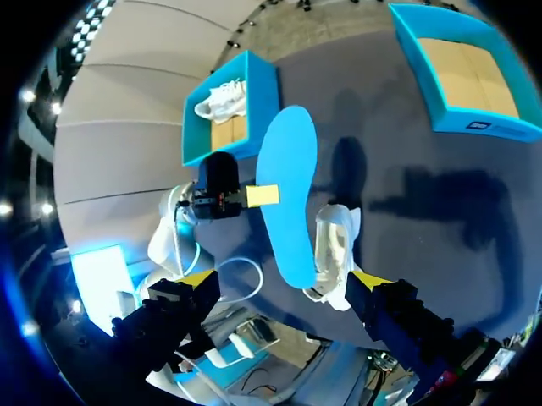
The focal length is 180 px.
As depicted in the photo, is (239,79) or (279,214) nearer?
(279,214)

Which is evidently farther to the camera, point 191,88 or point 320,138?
point 191,88

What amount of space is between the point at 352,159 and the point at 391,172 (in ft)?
0.328

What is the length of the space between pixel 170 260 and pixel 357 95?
585mm

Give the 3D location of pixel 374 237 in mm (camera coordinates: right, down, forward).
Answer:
(221, 71, 388)

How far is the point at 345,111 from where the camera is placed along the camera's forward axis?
0.380 metres

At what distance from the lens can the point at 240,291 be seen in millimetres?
728

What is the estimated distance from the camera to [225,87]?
458 millimetres

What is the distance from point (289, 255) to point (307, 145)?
0.146 metres

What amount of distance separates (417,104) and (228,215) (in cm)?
47.3

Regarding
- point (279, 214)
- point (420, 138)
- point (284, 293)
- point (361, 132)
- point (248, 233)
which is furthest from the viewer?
point (248, 233)

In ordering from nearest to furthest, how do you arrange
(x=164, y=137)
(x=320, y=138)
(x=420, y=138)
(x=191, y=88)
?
1. (x=420, y=138)
2. (x=320, y=138)
3. (x=164, y=137)
4. (x=191, y=88)

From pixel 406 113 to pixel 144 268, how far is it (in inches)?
94.02

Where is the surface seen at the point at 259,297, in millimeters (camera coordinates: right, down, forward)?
(-97, 364, 659)

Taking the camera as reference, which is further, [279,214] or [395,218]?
[395,218]

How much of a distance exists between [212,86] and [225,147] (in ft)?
1.020

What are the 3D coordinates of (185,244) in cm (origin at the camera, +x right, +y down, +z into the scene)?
(-22.0, 8.2, 35.0)

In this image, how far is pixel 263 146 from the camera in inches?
9.30

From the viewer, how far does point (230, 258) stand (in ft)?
2.380

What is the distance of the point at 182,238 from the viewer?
13.82 inches

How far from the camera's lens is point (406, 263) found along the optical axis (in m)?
0.342

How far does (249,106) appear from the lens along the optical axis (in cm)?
37.4

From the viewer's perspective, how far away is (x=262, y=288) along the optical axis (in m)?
0.641
